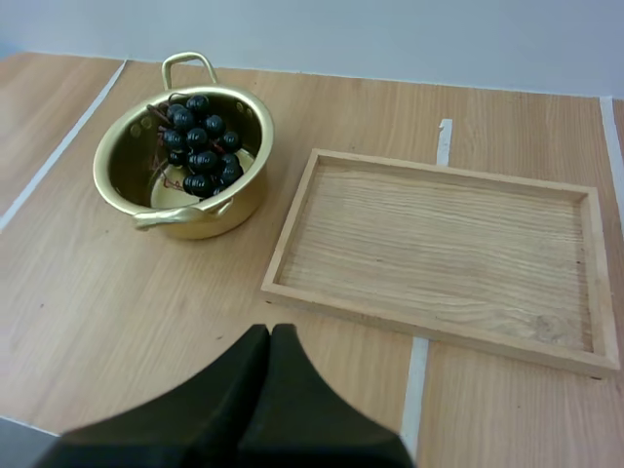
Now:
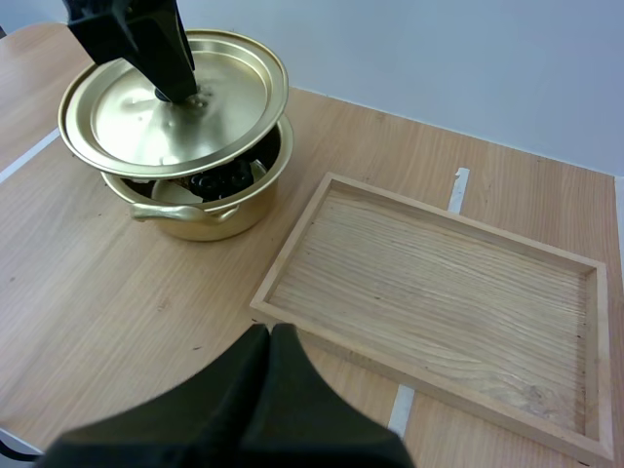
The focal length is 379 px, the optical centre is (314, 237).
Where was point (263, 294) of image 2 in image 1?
[272, 277]
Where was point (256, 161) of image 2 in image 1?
[243, 151]
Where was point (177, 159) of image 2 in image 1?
moved
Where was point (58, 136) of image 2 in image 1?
[54, 164]
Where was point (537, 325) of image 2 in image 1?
[537, 258]
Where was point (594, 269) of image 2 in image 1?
[585, 195]
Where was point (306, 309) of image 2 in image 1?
[315, 283]
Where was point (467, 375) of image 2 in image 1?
[475, 317]
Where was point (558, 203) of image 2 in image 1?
[544, 136]
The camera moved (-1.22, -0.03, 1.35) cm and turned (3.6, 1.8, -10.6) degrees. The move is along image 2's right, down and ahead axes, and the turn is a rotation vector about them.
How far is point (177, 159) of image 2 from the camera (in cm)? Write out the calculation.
Same point in image 1: it moved, so can't triangulate
Depth by eye ~ 26.0 cm
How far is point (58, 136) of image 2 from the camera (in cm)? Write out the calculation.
Same point in image 1: (54, 164)
Lens distortion: small
With the camera's turn undone = (54, 164) rotated by (-3.6, -1.8, 10.6) degrees = (56, 139)
Shift in y = 139 - 136 = 3 px, too small to triangulate
Depth by eye ~ 42.8 cm
